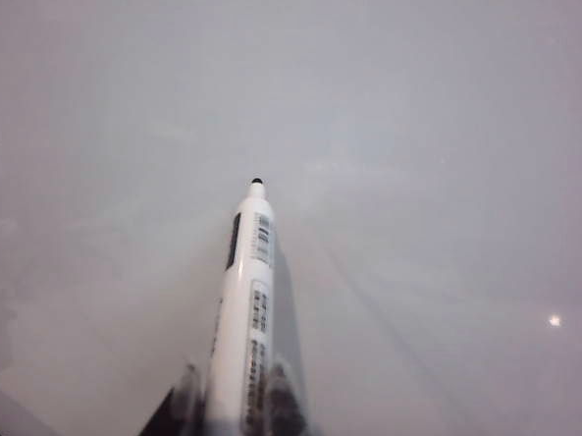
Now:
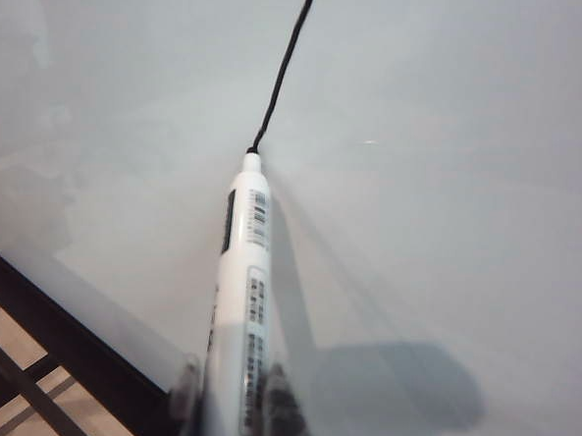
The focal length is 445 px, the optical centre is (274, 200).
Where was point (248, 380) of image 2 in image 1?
moved
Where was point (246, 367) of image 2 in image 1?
moved
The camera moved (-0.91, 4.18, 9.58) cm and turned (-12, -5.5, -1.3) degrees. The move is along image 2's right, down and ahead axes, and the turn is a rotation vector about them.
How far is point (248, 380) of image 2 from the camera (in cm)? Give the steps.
Same point in image 1: it moved, so can't triangulate
Estimated depth ≈ 10.0 cm
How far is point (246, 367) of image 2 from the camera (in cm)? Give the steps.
Same point in image 1: it moved, so can't triangulate
Estimated depth ≈ 10.2 cm
